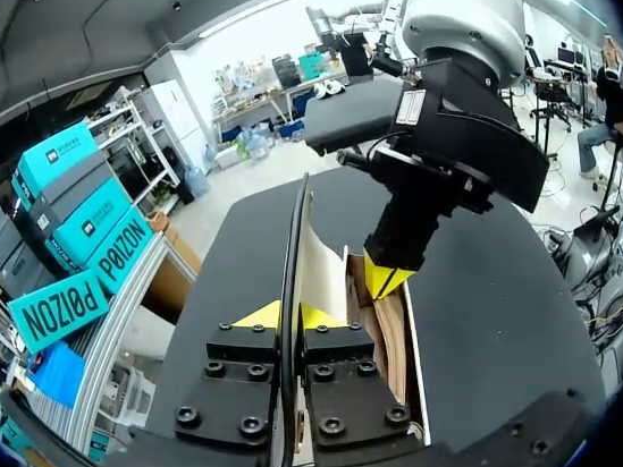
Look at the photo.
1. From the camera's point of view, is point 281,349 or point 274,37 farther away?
point 274,37
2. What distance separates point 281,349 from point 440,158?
about 0.11 metres
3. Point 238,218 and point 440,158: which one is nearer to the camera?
point 440,158
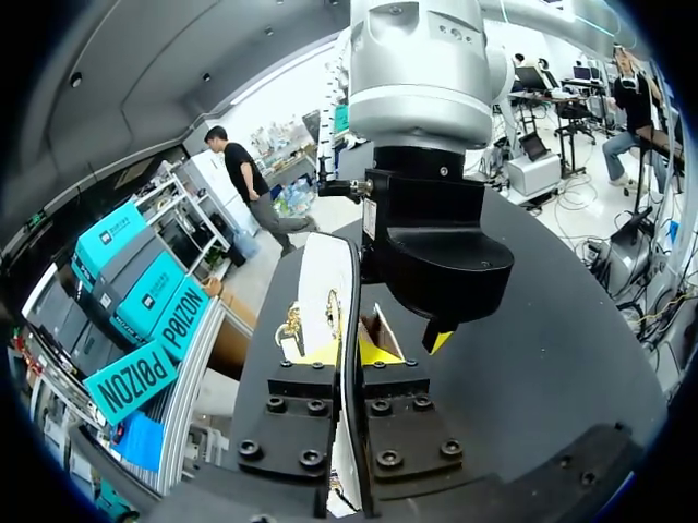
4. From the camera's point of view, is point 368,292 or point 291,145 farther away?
point 291,145
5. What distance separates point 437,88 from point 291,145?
about 5.22 metres
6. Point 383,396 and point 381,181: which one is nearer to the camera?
point 383,396
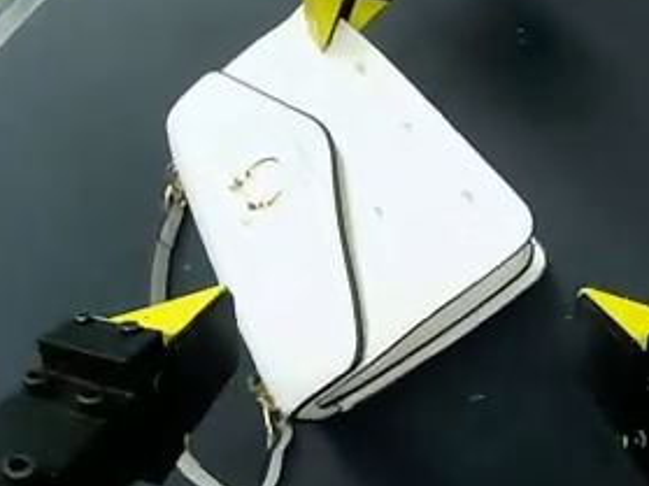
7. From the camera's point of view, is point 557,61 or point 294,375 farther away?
point 557,61
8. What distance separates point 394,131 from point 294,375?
about 0.11 metres
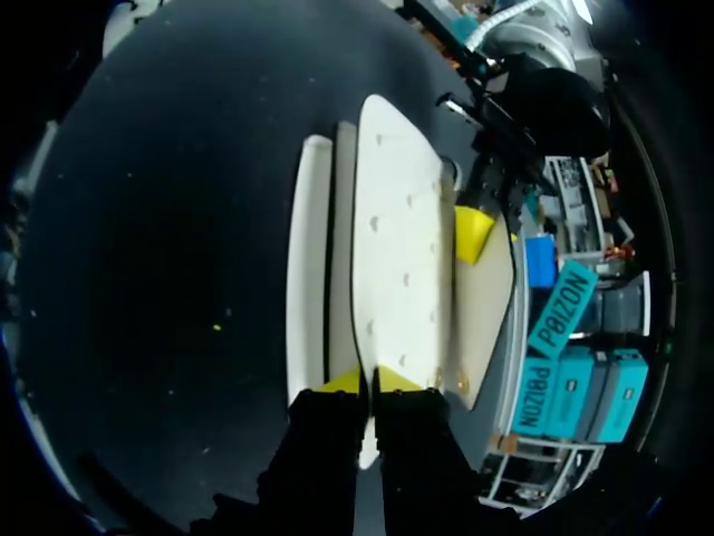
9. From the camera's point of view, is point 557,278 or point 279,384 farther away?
point 557,278
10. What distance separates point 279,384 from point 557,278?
about 0.95 metres
